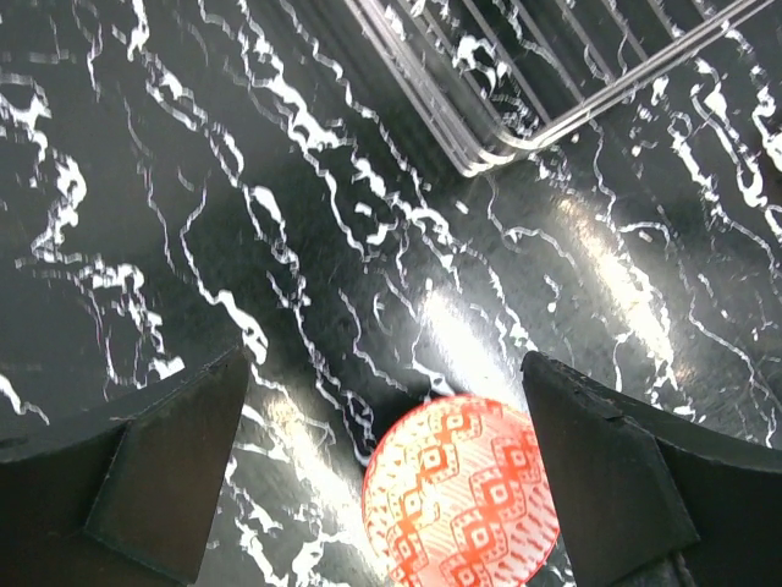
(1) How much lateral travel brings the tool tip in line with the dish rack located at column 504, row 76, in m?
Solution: Estimate: 0.082 m to the right.
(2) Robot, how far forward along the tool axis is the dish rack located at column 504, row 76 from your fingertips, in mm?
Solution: Looks like 267 mm.
